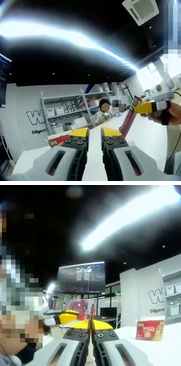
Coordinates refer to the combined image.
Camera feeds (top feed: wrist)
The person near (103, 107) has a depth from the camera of 1.7 m.
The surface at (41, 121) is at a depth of 2.2 m.
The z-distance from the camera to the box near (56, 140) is 0.5 m.
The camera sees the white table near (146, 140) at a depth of 0.3 m.
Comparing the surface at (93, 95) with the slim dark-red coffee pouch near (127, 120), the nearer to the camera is the slim dark-red coffee pouch near (127, 120).
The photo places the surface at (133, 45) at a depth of 2.6 m.
